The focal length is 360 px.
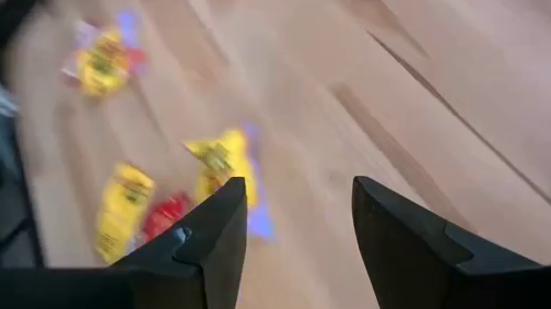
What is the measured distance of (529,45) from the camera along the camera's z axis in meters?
0.182

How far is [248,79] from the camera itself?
0.892 ft

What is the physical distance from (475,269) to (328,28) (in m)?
0.215

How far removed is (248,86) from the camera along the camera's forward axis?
27.0cm

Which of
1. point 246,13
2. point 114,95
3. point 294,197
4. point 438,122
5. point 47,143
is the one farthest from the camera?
point 47,143

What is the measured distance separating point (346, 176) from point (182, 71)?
0.585 ft

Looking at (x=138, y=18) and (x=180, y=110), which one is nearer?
(x=180, y=110)

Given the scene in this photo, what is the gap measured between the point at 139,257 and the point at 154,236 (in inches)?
8.42

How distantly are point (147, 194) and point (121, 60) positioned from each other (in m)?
0.155

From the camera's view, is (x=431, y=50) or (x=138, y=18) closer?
(x=431, y=50)

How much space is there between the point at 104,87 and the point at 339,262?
0.290 m

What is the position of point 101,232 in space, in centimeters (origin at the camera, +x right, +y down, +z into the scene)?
(-15.2, 6.8, 31.3)

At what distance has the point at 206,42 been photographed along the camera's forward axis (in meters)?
0.303

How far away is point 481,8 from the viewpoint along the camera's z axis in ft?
0.645

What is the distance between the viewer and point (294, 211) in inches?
9.18

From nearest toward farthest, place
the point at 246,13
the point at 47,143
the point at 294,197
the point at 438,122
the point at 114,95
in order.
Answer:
the point at 438,122, the point at 294,197, the point at 246,13, the point at 114,95, the point at 47,143

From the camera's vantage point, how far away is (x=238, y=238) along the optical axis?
0.088 metres

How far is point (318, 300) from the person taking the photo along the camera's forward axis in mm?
215

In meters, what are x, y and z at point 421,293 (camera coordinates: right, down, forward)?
(0.029, 0.027, 0.071)

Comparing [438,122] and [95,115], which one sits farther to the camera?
[95,115]

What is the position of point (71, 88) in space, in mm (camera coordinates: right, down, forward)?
(-231, -74, 397)

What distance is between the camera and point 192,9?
31.9 centimetres

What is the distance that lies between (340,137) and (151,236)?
0.504ft
